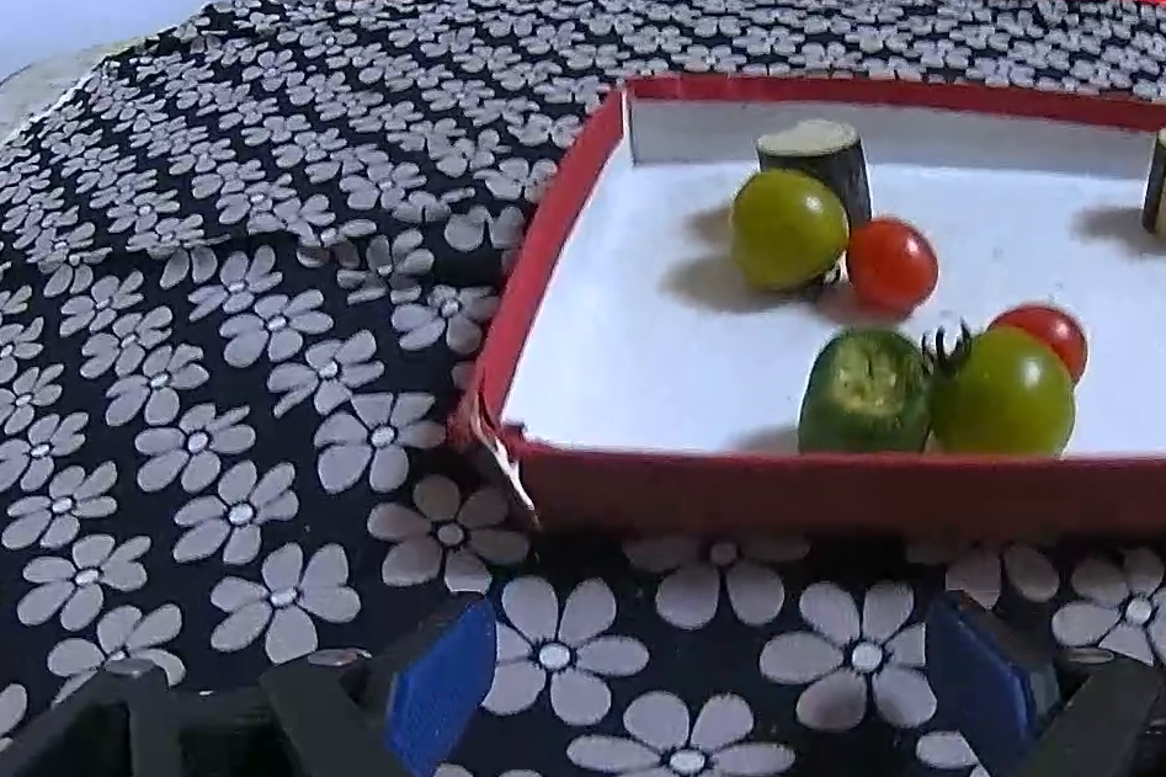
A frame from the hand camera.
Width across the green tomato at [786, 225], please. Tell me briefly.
Somewhere near 3.4 centimetres.
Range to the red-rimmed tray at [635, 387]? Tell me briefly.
The camera is 24.0 centimetres from the red-rimmed tray at [635, 387].
